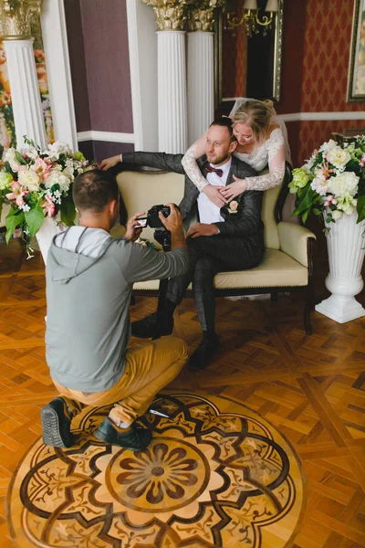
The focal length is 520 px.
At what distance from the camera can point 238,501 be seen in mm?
2152

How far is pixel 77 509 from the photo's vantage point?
7.02ft

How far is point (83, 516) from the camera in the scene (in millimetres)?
2102

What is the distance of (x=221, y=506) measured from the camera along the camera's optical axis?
6.98 ft

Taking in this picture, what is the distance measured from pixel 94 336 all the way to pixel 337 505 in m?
1.19

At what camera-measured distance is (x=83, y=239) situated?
6.75 feet

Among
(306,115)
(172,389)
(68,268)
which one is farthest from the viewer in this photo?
(306,115)

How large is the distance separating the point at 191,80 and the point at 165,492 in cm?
358

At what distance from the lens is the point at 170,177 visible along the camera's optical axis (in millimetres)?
3873

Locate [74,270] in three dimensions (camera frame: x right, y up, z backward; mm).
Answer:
(-418, 12, -2029)

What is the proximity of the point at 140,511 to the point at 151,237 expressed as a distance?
219 centimetres

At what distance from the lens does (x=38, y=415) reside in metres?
2.75

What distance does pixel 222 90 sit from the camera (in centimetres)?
625

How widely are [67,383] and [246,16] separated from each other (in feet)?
17.0

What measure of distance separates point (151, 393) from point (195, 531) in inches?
25.7

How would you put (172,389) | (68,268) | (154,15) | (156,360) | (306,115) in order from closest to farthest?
(68,268) < (156,360) < (172,389) < (154,15) < (306,115)

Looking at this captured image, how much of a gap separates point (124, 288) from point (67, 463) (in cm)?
91

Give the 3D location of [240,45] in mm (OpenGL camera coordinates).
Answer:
(688, 2713, -6227)

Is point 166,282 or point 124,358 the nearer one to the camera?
point 124,358

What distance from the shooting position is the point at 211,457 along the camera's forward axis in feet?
7.93

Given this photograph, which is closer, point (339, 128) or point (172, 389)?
point (172, 389)

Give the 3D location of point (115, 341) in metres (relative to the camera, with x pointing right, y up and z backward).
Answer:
(-0.28, -0.28, -2.18)

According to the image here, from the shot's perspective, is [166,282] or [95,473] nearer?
[95,473]
